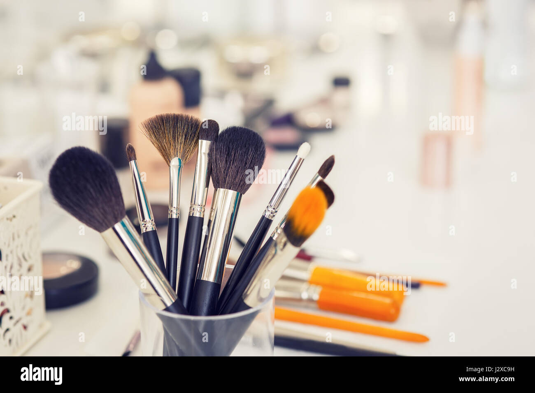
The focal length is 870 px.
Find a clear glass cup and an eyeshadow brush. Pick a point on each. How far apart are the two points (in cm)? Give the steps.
Clear glass cup: at (208, 332), depth ≈ 44.7 cm
Eyeshadow brush: at (196, 213), depth ≈ 46.6 cm
Difference in the image plane ≈ 6.1 cm
Depth difference = 46.6 − 44.7 = 1.9 cm
Distance = √(difference in the image plane² + depth difference²) = √(6.1² + 1.9²) = 6.4 cm
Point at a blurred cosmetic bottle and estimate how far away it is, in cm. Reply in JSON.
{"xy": [147, 107], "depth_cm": 82.2}
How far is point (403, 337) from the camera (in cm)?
57.1
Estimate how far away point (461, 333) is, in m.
0.585
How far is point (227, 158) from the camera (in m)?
0.461
